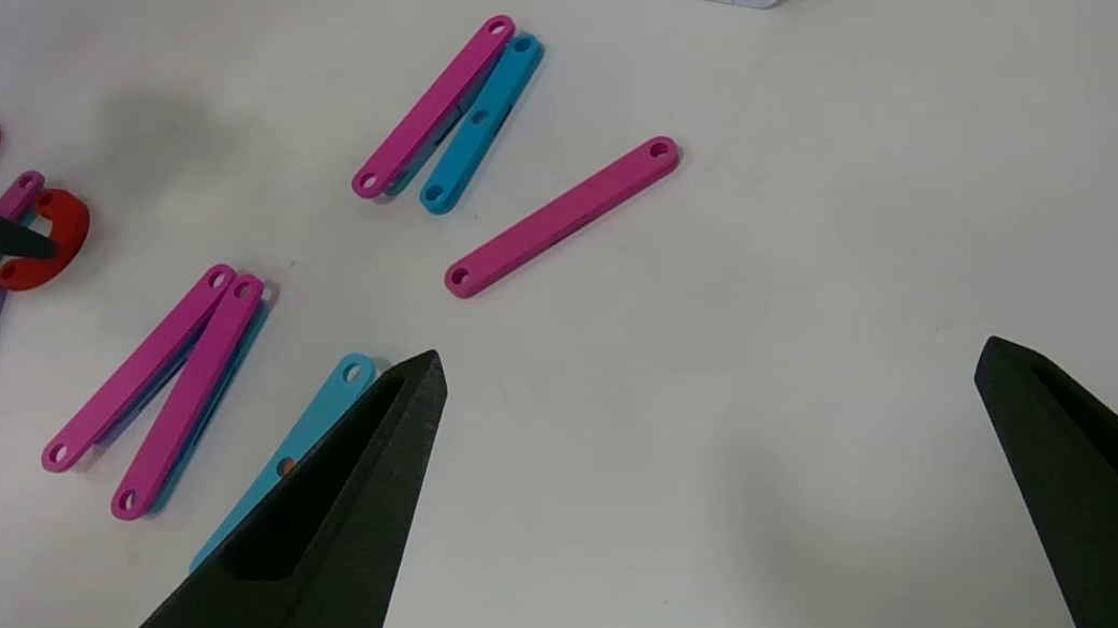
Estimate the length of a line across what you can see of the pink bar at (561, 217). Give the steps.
Real size: about 12.8 cm
Opposite edges: (449, 288), (677, 145)
Size in pixels = sqrt((677 - 449)^2 + (288 - 145)^2) = 269 px
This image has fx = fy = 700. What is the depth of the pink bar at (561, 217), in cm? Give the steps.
Depth = focal length * real size / size in pixels = 700 * 12.8 / 269 = 33.3 cm
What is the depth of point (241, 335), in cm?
34.8
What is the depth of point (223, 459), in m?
0.329
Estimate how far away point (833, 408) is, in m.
0.274
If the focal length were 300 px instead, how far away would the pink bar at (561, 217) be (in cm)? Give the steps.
Depth = focal length * real size / size in pixels = 300 * 12.8 / 269 = 14.3 cm
